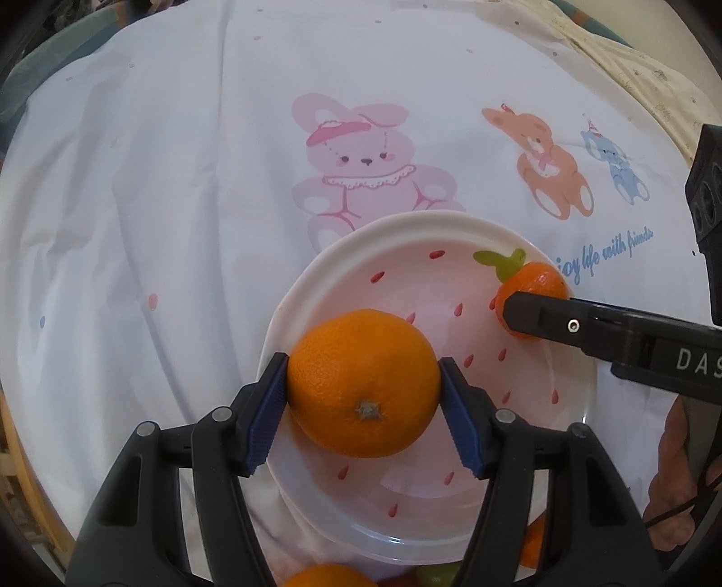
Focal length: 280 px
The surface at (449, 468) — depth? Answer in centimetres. 13.0 centimetres
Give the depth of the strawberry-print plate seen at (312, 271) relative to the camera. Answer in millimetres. 135 millimetres
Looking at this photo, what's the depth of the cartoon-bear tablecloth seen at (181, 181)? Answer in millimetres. 152 millimetres
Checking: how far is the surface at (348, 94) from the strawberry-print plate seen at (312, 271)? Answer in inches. 6.7 inches
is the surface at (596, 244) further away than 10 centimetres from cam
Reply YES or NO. YES
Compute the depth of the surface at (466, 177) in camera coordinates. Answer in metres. 0.180 metres
